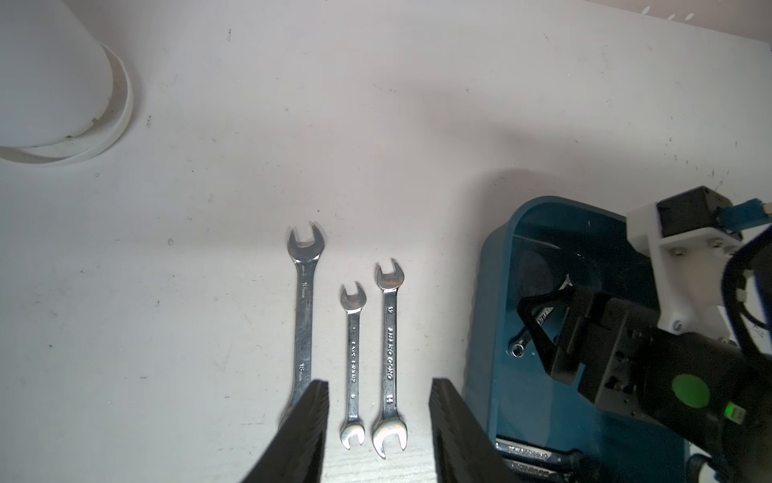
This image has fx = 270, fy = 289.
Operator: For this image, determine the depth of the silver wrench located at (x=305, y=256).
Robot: 9.7 inches
